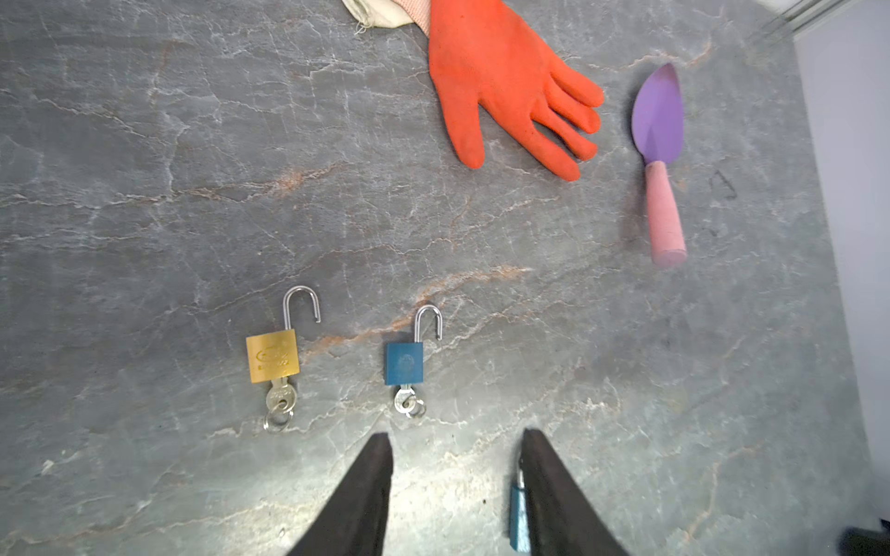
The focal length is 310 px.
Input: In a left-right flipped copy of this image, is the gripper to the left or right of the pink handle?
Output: right
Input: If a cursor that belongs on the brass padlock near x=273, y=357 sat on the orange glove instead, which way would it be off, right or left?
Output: right
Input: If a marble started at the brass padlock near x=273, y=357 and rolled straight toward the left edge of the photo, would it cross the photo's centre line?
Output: no
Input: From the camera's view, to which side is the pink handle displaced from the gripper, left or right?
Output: right
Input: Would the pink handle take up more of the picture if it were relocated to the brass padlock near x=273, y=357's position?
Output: yes
